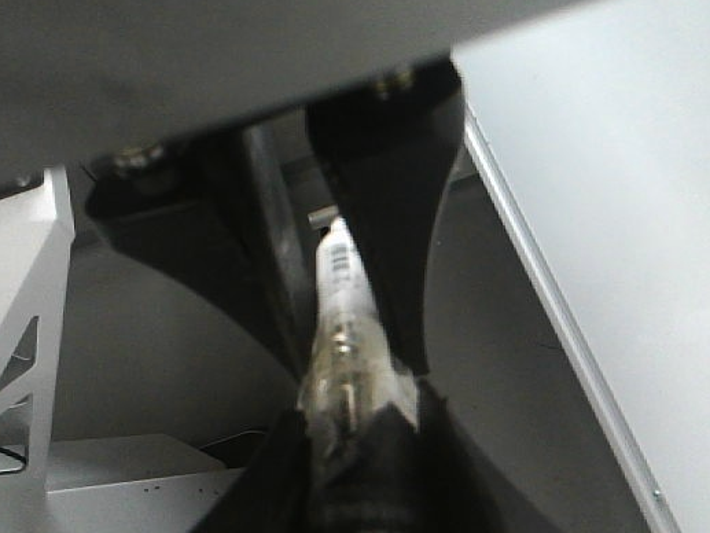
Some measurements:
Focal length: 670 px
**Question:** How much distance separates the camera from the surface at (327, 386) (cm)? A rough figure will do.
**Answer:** 12 centimeters

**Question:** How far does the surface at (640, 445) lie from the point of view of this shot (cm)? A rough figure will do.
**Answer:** 37 centimeters

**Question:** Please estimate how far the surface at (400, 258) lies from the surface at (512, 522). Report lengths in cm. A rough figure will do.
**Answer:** 7 centimeters

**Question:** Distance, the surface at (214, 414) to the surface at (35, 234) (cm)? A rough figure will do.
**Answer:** 77 centimeters

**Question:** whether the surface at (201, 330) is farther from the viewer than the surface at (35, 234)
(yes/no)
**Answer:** yes

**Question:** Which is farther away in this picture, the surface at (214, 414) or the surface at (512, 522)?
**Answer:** the surface at (214, 414)

